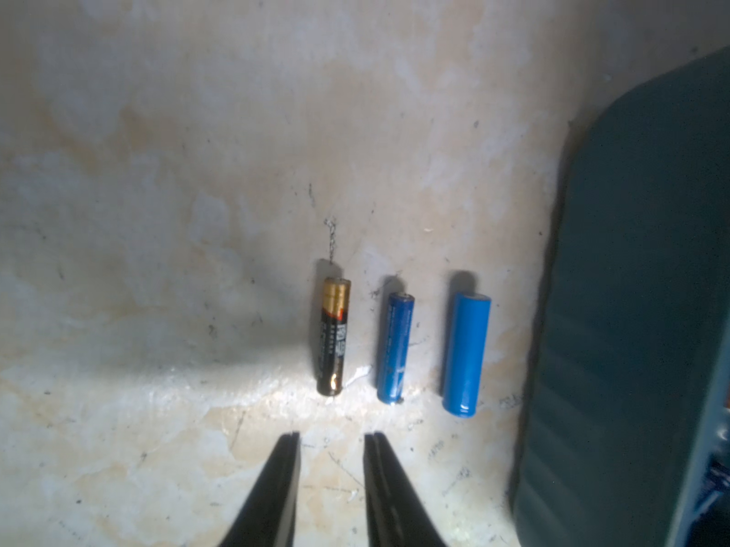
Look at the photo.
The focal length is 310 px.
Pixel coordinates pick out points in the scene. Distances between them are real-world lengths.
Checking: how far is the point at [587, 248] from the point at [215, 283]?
Around 14.1 centimeters.
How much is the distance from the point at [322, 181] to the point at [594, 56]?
Around 12.3 centimeters.
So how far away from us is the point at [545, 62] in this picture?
Around 12.8 centimeters.
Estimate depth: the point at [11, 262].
Around 9.0 centimeters.
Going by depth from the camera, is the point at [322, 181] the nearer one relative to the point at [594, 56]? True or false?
True.
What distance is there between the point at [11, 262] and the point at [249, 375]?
Around 8.5 centimeters.
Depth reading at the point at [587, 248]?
Around 12.4 centimeters.
